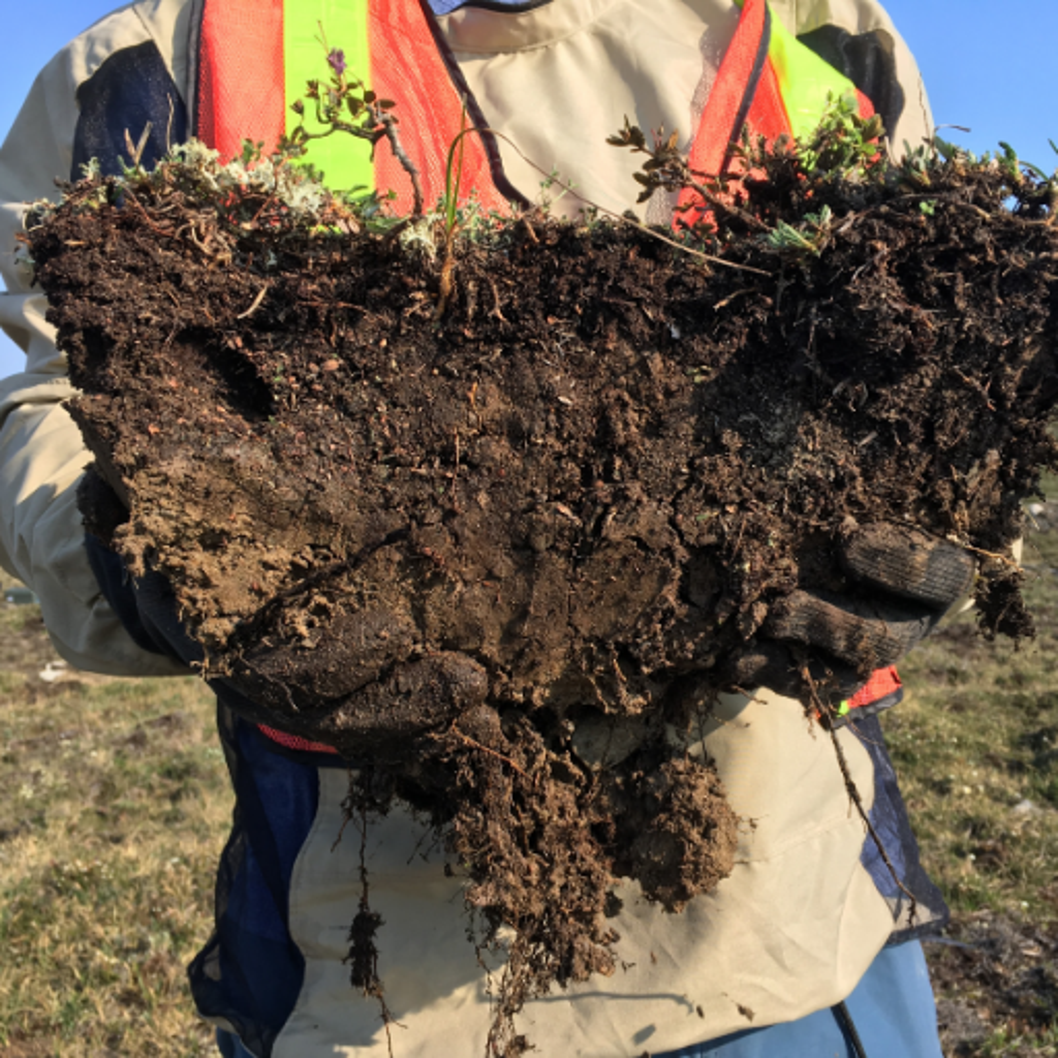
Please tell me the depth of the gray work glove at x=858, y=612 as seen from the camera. I'd say 43.0 cm.
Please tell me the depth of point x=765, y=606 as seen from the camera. I'd say 42.0 cm.
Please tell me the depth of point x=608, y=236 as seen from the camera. I'd say 41.6 cm.
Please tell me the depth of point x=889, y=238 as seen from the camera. I'd say 39.9 cm.
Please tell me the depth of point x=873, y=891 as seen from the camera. I'd say 53.9 cm.
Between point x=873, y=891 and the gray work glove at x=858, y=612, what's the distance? Around 18.0 cm.
